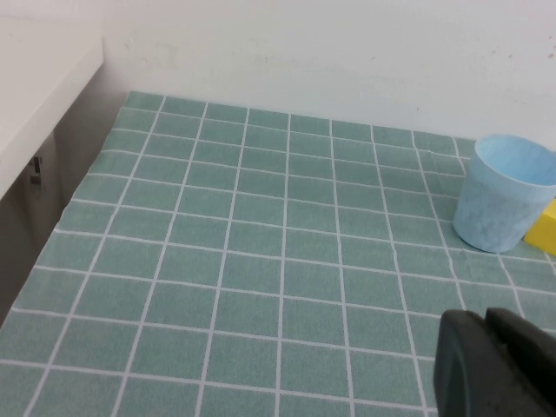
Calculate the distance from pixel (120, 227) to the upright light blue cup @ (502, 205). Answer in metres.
roughly 0.334 m
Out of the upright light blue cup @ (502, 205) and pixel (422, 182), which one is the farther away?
pixel (422, 182)
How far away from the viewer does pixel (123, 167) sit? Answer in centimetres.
It's 52.1 cm away.
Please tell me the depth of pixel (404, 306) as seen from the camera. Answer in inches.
Roughly 16.9 in from the viewpoint.
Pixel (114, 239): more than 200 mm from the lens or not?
yes
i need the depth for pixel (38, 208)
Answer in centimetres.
About 64.9 cm from the camera.
